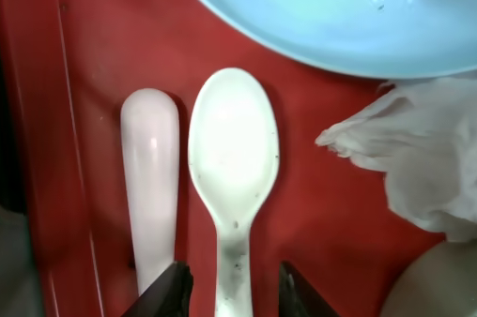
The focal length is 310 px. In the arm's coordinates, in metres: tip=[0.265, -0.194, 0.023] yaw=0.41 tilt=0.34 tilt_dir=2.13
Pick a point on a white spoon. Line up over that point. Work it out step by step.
White spoon: pixel (234, 149)
Where the gripper would land: (235, 251)
Gap right in the image: about -0.001 m
Gap up in the image: about 0.038 m
Image right, in the arm's axes = (cos(yaw), sin(yaw)) = (cos(0.41), sin(0.41)) = (0.917, 0.399)
Image up, in the arm's axes = (-sin(yaw), cos(yaw)) = (-0.399, 0.917)
Move = gap right * image right + gap up * image up = -0.001 * (0.917, 0.399) + 0.038 * (-0.399, 0.917) = (-0.016, 0.034) m
Target = tip + move = (0.265, -0.194) + (-0.016, 0.034) = (0.249, -0.160) m
Length of the move = sqrt((-0.016)^2 + 0.034^2) = 0.038 m
Lined up to begin with (within 0.02 m)? 0.038 >= 0.02, so no
